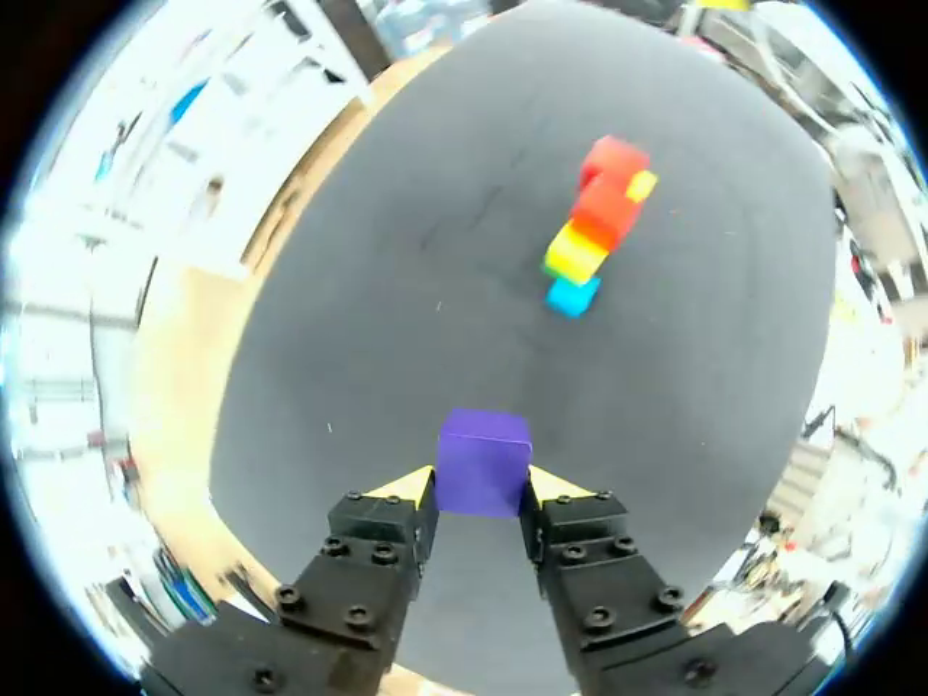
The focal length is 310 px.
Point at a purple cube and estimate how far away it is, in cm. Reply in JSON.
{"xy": [485, 445], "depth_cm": 9.5}
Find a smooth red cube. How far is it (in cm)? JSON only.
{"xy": [614, 158], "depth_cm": 13.7}
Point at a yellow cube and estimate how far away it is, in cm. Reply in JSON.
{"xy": [574, 257], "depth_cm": 16.9}
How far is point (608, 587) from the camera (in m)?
0.048
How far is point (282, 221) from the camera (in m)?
1.174
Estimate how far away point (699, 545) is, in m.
0.219
